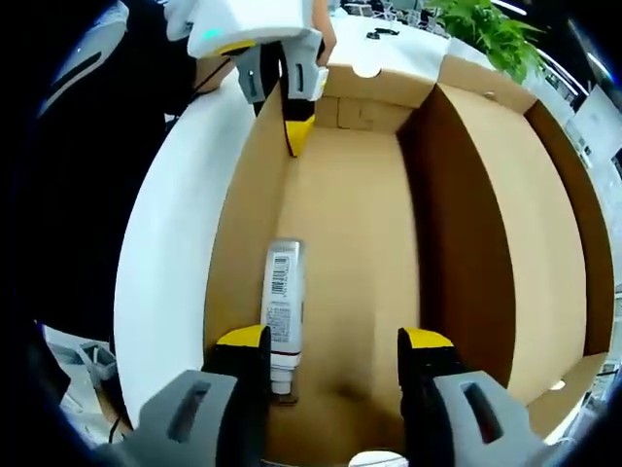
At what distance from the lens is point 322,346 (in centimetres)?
15.0

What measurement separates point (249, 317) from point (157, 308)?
0.412 ft

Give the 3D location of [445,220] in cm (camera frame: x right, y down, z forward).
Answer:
(10.7, -1.5, 16.2)

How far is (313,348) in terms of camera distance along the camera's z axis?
14.9 centimetres

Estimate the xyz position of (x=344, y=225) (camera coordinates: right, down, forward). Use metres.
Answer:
(0.016, -0.011, 0.188)

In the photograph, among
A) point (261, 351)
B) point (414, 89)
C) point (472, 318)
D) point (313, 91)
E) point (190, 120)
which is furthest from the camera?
point (190, 120)

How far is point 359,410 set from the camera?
0.420 feet

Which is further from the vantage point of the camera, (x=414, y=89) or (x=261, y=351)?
(x=414, y=89)

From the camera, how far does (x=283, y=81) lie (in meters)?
0.136

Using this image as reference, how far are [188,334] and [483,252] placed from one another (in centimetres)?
25.2

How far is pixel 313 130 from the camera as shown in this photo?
232mm

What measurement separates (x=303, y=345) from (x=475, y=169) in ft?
0.630

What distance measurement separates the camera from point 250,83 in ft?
0.444

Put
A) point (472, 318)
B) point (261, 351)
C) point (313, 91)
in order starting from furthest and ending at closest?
1. point (313, 91)
2. point (472, 318)
3. point (261, 351)

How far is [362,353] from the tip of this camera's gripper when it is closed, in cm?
4.9

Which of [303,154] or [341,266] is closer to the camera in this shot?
[341,266]

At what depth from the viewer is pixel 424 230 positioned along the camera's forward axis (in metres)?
0.190

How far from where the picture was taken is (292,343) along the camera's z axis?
12.8cm

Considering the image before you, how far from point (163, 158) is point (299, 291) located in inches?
11.16

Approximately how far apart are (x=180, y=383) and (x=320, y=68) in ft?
0.697

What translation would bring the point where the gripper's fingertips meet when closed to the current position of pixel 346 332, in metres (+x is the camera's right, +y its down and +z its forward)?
(0.005, 0.022, 0.027)

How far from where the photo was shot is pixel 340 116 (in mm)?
213

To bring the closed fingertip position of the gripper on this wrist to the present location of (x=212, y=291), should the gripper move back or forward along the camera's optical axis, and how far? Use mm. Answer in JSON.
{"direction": "back", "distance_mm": 44}

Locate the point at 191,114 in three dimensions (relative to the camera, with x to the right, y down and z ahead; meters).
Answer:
(-0.238, -0.217, 0.255)

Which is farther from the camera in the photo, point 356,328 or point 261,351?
point 356,328

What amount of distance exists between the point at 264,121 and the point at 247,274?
0.108 m

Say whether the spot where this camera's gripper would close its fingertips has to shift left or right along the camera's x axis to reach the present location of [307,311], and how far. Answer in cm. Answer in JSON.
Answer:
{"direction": "left", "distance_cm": 2.7}
